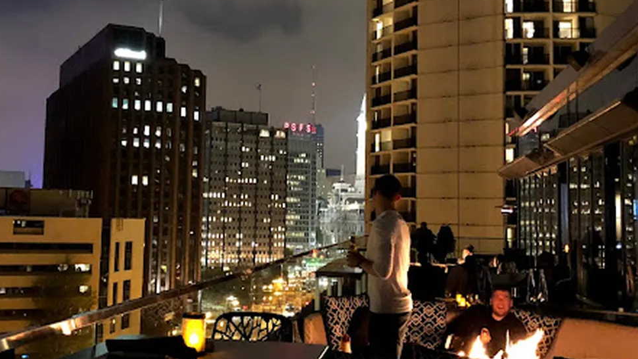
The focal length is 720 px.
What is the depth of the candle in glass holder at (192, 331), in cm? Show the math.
Opposite edges: (197, 313), (196, 352)
Physical size ≈ 17.6 cm
Size in pixels = sqrt((197 - 196)^2 + (352 - 313)^2) = 39 px
Depth = focal length * physical size / size in pixels = 720 * 17.6 / 39 = 324.9 cm
